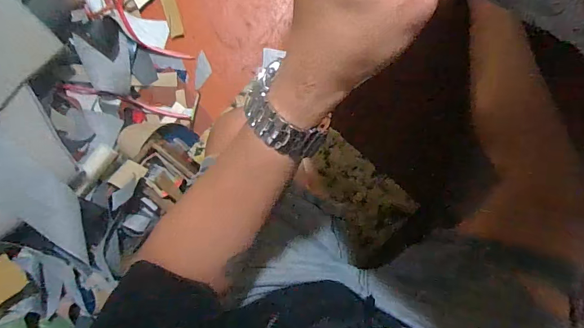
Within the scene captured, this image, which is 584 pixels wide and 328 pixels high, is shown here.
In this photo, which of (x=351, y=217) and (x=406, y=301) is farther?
(x=351, y=217)

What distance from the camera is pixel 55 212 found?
0.571 meters

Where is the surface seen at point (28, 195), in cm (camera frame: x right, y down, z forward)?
(-40.7, 4.9, 55.9)

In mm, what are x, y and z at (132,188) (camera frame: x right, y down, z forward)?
(-262, 40, 602)

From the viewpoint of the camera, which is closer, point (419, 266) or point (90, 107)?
point (419, 266)

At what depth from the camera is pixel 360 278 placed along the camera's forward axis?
1.570 feet

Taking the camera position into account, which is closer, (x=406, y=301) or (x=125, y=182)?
(x=406, y=301)

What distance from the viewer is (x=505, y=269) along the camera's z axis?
513 mm

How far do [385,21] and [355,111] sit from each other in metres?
0.455

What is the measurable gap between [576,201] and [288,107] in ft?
1.635

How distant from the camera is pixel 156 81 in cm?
66.9

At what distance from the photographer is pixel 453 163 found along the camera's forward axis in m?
0.621

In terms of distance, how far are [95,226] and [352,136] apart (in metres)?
0.451

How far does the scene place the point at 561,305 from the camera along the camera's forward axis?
18.57 inches

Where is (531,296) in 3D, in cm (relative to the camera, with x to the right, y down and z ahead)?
(29.9, 16.6, 48.9)

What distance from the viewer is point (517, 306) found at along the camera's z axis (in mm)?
490

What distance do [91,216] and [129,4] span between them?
0.379m

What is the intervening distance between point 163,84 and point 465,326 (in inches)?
23.67

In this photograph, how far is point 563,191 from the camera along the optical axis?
0.542 m

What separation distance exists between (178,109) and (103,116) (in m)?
0.128

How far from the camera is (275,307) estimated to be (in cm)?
41.4
